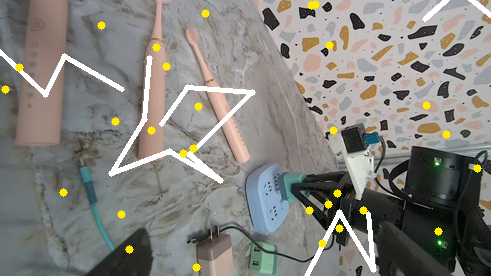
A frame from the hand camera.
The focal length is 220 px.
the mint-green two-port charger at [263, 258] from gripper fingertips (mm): 305
